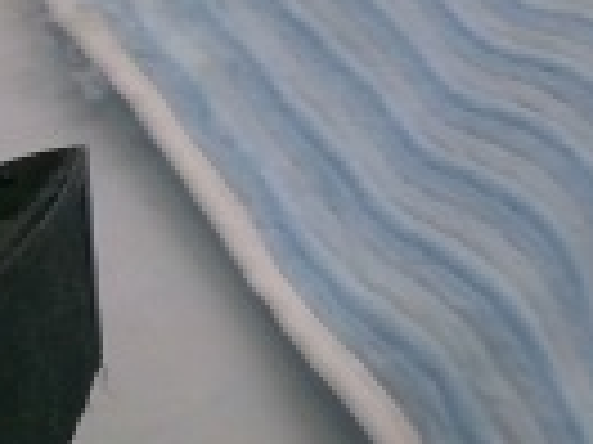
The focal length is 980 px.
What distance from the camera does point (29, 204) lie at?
0.291 feet

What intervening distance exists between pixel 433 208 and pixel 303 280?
34 mm

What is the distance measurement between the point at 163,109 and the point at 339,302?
0.059m

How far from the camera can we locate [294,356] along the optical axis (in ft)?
0.577

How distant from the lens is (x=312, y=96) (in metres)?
0.219

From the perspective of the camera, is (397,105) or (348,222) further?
(397,105)

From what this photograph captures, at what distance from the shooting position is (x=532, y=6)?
25.2 centimetres

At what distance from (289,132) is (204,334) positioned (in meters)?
0.054

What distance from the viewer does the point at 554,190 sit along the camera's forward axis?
21.0cm

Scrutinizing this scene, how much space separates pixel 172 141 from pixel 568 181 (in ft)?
0.283

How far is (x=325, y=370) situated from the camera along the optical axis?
175mm

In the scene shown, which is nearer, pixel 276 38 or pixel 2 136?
pixel 2 136

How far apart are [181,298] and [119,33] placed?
74mm

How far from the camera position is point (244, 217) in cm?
19.4

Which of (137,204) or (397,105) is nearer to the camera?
(137,204)

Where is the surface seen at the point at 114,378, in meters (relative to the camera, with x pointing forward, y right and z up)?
(0.168, -0.031, -0.026)

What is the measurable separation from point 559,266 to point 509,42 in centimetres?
7.0

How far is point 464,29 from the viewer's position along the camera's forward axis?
0.795 ft

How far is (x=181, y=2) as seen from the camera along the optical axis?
0.762 ft

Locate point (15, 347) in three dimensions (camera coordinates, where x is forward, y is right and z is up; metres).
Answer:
(0.082, -0.023, -0.010)

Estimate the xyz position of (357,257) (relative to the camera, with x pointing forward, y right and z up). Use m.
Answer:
(0.192, 0.012, -0.007)
